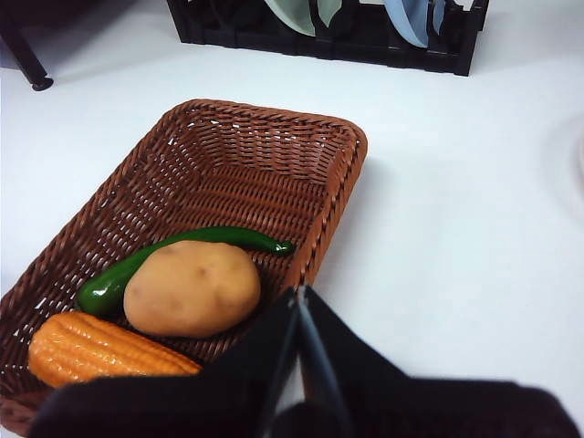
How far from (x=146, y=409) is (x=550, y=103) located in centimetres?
51.0

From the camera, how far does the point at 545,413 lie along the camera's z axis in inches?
2.10

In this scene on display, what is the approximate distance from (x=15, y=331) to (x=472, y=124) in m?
0.44

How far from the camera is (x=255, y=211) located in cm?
37.1

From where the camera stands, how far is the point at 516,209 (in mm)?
360

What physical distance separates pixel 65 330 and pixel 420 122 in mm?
375

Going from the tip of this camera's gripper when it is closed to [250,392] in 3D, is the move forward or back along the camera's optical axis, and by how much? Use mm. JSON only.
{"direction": "back", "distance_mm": 65}

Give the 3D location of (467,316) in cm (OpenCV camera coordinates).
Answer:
(12.4, 7.2, 30.4)

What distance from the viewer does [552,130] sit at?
1.375 feet

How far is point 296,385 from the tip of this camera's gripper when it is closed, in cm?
3.0

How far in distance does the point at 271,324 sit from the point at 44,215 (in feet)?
1.27

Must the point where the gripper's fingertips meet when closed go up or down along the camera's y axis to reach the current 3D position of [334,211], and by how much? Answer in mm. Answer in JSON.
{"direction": "up", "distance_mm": 34}

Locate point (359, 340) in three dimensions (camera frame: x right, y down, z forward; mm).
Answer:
(14, 28, 94)

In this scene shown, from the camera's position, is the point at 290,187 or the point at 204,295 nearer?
the point at 204,295

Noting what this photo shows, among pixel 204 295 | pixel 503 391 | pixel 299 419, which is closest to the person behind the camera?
pixel 503 391

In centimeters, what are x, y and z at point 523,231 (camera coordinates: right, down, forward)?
(18.7, 1.1, 34.6)

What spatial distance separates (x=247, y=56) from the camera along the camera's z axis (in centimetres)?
55.6

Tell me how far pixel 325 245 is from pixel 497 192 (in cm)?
18.9

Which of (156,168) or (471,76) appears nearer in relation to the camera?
(156,168)

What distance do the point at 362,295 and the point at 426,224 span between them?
9.1cm

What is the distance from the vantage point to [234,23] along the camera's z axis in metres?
0.56

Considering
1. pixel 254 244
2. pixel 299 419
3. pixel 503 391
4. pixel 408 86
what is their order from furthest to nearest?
pixel 408 86
pixel 254 244
pixel 299 419
pixel 503 391

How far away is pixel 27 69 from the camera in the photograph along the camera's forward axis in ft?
1.75

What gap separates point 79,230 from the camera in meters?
0.30

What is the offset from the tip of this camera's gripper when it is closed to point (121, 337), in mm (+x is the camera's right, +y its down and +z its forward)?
(-114, 46, 139)

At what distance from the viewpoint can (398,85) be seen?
19.21 inches
